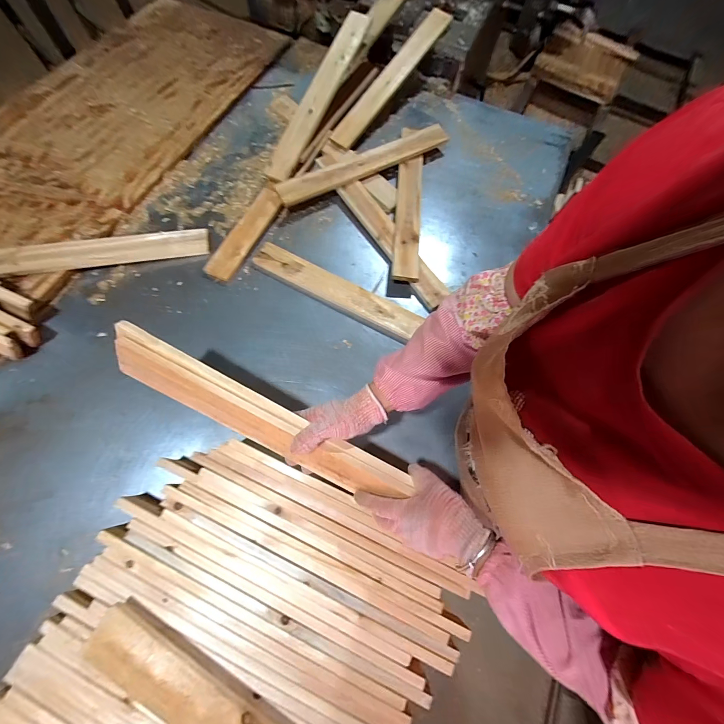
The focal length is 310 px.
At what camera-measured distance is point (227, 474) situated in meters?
0.51

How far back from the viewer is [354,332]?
667 millimetres

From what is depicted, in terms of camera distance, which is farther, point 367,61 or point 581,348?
point 367,61

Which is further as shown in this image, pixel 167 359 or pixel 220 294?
pixel 220 294

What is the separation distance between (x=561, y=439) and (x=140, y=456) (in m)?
0.65

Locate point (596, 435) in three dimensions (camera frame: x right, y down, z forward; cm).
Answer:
(15.4, 4.8, 20.4)

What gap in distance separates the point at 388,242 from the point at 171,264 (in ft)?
1.62

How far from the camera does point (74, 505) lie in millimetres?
523

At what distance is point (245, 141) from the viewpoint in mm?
834

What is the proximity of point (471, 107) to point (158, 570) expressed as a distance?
1273mm

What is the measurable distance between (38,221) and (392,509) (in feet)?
3.06

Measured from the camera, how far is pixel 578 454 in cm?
21.1

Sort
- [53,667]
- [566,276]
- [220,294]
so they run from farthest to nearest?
1. [220,294]
2. [53,667]
3. [566,276]

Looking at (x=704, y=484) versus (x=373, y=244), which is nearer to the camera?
(x=704, y=484)

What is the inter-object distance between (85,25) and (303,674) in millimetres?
2421

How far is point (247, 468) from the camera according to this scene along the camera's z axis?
51.6 centimetres

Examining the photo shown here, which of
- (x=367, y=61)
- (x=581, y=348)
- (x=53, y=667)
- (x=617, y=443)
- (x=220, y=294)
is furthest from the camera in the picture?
(x=367, y=61)

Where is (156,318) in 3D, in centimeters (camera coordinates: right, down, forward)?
(-42.7, -9.0, 64.7)

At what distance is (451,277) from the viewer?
0.72 meters

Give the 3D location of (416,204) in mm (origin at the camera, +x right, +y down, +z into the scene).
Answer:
(131, -375, 742)

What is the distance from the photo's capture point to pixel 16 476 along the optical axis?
529 mm

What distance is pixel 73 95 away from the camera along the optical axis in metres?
0.84

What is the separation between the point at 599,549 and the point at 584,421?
77 millimetres
